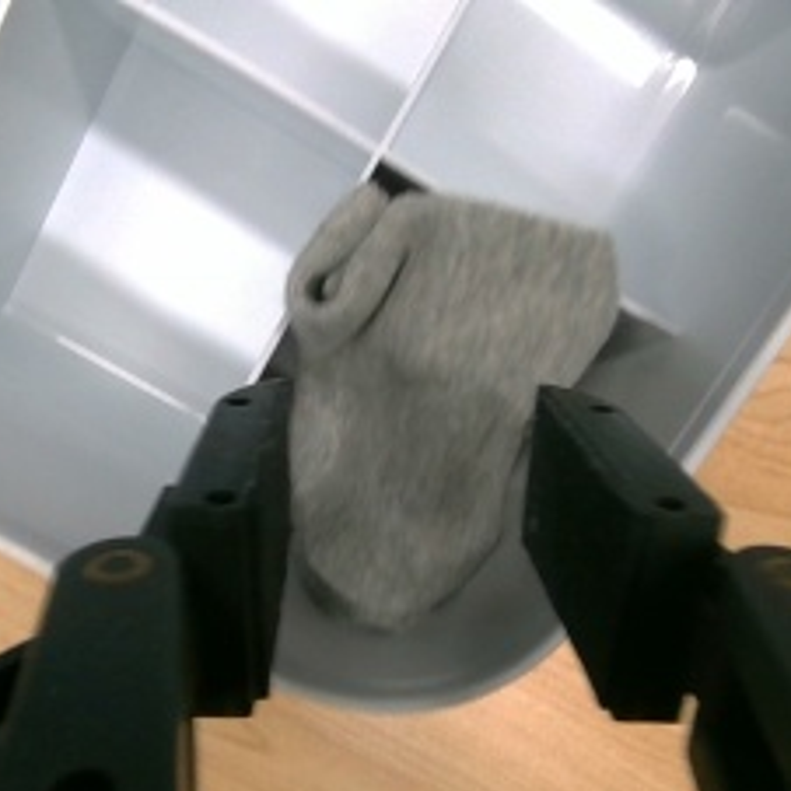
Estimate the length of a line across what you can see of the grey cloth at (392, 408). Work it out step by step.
Real size ≈ 6.8 cm
Edge pixels: (305, 569), (500, 209)
Size in the image = √((500 − 305)² + (569 − 209)²) = 409 px
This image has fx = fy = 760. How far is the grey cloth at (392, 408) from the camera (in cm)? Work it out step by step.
Distance from the camera = focal length × real size / size in the image = 760 × 6.8 / 409 = 12.6 cm
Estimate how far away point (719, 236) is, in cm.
13.5
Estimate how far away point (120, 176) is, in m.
0.175
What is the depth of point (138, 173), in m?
0.175
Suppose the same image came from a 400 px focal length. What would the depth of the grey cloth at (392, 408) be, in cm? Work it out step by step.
Distance from the camera = focal length × real size / size in the image = 400 × 6.8 / 409 = 6.7 cm
